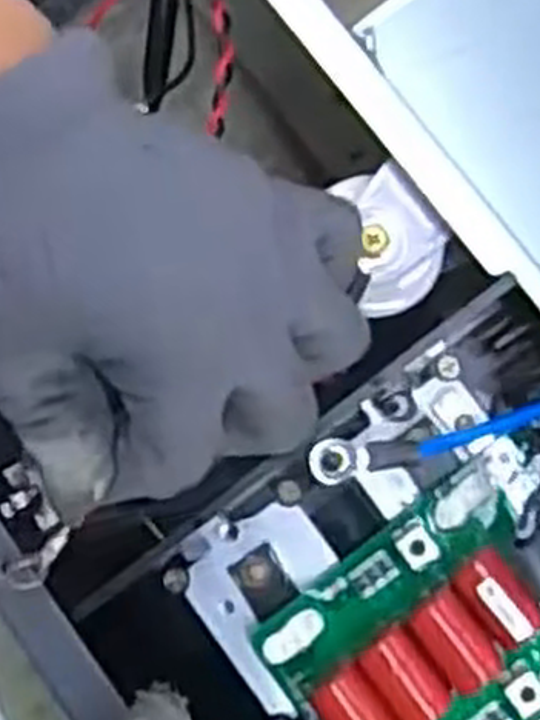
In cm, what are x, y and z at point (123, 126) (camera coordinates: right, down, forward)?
(-3.9, -6.2, 31.6)

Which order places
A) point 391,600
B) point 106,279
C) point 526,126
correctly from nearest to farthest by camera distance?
point 106,279, point 391,600, point 526,126

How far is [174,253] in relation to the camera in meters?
0.311

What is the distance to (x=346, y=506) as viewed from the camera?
393mm

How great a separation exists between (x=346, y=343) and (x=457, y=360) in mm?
57

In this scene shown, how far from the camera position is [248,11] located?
0.432m

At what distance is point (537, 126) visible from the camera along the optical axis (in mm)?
426

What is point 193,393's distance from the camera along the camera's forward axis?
0.316m

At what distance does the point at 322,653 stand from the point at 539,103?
20.7 centimetres

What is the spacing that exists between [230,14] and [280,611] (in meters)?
0.213

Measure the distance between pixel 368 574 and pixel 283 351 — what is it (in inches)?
3.38

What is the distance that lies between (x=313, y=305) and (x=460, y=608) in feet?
0.316

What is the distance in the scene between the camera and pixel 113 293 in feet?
0.985

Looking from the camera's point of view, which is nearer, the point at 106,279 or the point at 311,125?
the point at 106,279

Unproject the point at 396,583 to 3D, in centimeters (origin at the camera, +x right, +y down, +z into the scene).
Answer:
(3.9, 6.8, 37.4)

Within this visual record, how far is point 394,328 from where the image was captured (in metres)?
0.374

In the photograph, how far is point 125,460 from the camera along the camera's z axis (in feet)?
1.104

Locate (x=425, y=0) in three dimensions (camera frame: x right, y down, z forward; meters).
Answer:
(0.058, -0.134, 0.431)

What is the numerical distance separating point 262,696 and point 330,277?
0.449ft

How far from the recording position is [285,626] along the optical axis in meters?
0.373

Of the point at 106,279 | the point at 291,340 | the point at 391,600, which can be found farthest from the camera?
the point at 391,600

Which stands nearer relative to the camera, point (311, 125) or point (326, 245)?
point (326, 245)
